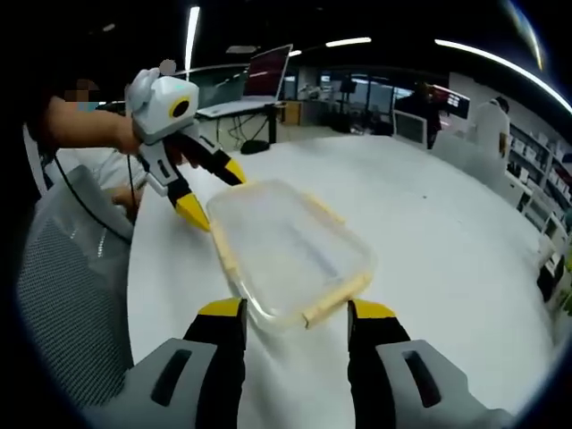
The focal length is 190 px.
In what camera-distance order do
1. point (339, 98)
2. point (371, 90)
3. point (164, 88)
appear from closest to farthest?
1. point (164, 88)
2. point (371, 90)
3. point (339, 98)

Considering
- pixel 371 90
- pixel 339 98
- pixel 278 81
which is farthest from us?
pixel 339 98

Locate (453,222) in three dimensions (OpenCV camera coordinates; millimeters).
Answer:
(336, 12, 293)

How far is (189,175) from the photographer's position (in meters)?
0.43

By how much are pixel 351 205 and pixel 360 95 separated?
14.898ft

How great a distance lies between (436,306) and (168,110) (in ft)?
1.22

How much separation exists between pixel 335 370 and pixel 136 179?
88.4cm

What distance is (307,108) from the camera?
14.289 feet

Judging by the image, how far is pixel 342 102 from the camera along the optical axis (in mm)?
3929

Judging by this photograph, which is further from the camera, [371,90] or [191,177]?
[371,90]

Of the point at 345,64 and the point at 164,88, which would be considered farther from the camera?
the point at 345,64

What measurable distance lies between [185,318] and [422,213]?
422mm

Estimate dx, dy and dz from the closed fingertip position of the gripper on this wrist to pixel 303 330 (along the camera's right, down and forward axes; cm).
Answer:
(-0.2, 5.2, 3.0)

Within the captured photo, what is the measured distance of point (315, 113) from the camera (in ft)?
14.55

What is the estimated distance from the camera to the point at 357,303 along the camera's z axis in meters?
0.10

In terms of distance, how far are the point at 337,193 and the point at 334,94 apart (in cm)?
484.2

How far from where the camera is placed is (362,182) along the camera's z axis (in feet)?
1.33

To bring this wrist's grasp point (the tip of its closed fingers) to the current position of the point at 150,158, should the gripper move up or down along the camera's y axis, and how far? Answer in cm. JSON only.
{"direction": "up", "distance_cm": 11.9}

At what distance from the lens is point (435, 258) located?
22.3cm

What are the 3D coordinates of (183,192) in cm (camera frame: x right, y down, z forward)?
(-11.5, -2.6, 17.4)

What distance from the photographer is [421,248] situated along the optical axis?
0.24 meters

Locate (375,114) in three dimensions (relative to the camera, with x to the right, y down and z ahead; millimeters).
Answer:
(1829, -2291, 3498)

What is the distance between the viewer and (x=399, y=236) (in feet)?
0.86

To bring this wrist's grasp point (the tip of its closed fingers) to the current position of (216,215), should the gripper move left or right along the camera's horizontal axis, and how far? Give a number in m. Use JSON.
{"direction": "left", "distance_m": 0.097}

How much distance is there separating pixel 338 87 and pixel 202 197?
16.176ft

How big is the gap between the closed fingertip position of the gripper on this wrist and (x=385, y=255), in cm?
15.6

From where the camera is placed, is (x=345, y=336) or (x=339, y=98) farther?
(x=339, y=98)
